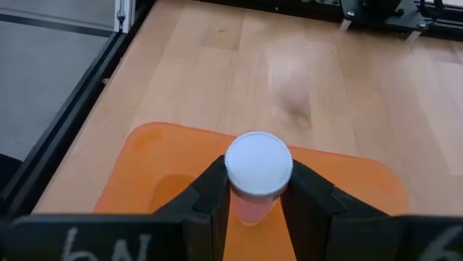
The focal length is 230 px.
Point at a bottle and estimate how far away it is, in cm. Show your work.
Pixel: (257, 155)
Edge pixels: (230, 182), (291, 172)
Size in the image = √((291 − 230)² + (182 − 172)²) = 62 px
Actual size ≈ 2.3 cm
Distance from the camera = focal length × actual size ÷ size in the image = 230 × 2.3 ÷ 62 = 8.5 cm
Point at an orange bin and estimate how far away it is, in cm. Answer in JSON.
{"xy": [169, 151], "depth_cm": 18.9}
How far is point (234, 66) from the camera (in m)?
0.302
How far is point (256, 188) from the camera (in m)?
0.082
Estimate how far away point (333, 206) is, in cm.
6.3
